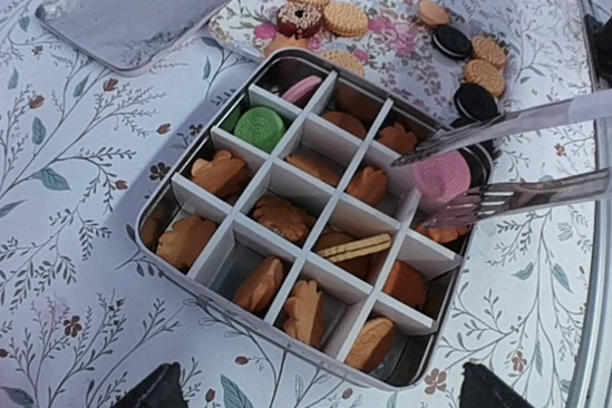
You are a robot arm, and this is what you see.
Q: Is the tray seen at <141, 0> closer to the image's right edge than to its left edge?
A: no
Q: Which image direction, left or right, takes a centred tool toward the tray seen at <141, 0>?
A: left
